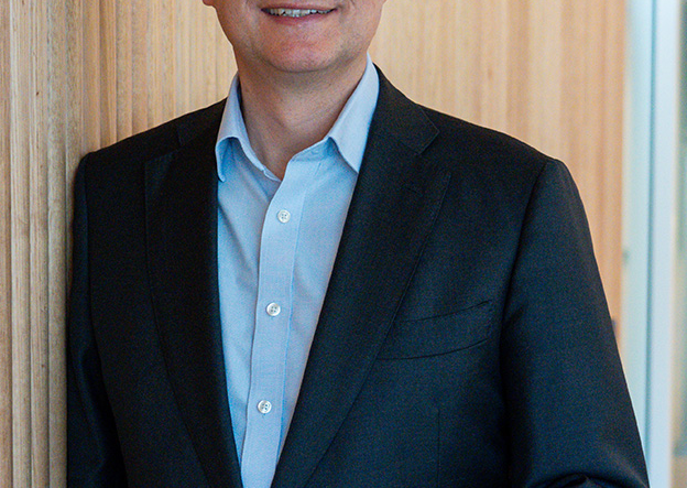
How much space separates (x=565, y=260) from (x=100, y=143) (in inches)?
22.6

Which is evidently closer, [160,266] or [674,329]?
[160,266]

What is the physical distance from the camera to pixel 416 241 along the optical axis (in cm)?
137

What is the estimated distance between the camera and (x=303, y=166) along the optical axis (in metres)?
1.41

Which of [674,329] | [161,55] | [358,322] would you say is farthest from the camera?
[674,329]

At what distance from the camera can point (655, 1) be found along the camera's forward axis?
325 cm

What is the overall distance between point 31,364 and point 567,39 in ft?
5.06

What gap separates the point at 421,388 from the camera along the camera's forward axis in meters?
1.35

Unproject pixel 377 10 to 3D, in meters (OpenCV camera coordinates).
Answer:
(0.04, -0.26, 1.41)

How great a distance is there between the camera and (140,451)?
4.56ft

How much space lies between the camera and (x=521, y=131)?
2468mm

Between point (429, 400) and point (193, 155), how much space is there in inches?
15.3

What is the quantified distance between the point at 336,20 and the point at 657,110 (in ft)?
6.83

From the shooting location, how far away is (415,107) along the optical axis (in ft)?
4.90

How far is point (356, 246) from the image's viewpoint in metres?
1.36

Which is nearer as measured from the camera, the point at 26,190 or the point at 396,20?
the point at 26,190

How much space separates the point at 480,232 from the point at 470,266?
0.04 meters

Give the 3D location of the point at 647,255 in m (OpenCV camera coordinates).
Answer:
(0.78, 0.03, 3.26)

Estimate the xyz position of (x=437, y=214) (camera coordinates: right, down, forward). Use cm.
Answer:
(10, -3, 139)

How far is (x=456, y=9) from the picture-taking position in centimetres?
224

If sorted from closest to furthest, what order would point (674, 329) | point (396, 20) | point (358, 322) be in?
point (358, 322), point (396, 20), point (674, 329)

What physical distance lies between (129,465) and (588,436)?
20.0 inches
